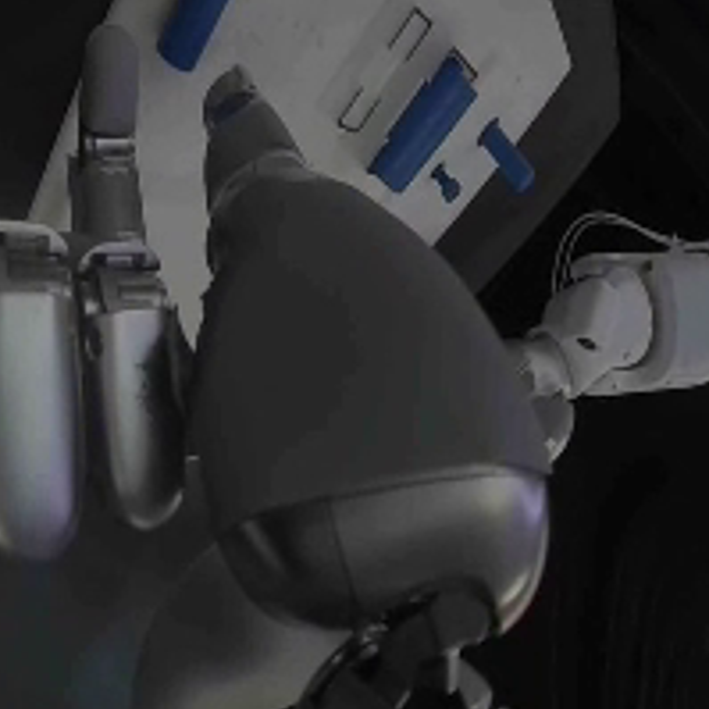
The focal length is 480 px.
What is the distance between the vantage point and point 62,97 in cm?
12.3

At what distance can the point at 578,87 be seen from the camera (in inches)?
18.18

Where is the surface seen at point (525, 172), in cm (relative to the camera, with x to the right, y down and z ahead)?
(12.3, -9.3, 32.7)

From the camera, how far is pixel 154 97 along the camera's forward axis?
0.145 m

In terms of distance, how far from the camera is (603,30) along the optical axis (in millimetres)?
408

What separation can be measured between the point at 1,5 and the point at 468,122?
11.36 inches

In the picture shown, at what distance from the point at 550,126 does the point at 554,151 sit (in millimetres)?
83

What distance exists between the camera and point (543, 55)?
33.9cm

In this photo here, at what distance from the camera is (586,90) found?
0.488 meters

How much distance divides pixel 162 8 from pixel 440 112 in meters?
0.145

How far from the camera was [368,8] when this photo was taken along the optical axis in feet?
0.600

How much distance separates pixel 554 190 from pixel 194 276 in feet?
2.030

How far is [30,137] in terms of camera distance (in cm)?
12.6

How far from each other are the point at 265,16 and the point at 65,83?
7.5 centimetres

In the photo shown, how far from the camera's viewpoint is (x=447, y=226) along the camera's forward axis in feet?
1.483

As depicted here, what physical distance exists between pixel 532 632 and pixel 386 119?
103.8 centimetres

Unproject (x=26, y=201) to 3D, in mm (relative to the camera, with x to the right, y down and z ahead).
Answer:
(-118, -41, 142)

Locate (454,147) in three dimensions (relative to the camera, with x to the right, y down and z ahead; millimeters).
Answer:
(73, -109, 325)
